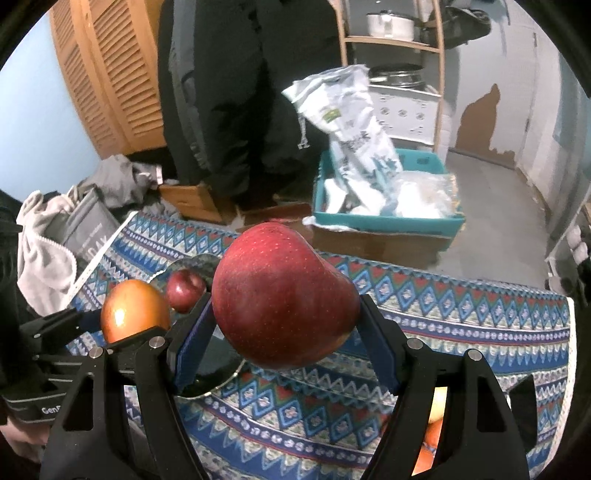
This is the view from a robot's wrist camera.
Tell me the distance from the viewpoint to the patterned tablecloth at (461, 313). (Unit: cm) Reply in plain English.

From the viewpoint of this photo, the patterned tablecloth at (461, 313) is 25.9 centimeters away.

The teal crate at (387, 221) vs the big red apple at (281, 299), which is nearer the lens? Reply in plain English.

Of the two, the teal crate at (387, 221) and the big red apple at (281, 299), the one nearest the camera is the big red apple.

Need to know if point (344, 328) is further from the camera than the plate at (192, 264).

no

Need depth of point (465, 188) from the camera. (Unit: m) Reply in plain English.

The estimated depth of point (465, 188) from the camera is 0.942 meters.

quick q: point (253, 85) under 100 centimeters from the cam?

yes

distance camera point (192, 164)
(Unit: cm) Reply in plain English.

Point (192, 164) lies at roughly 64.1 centimeters from the camera.

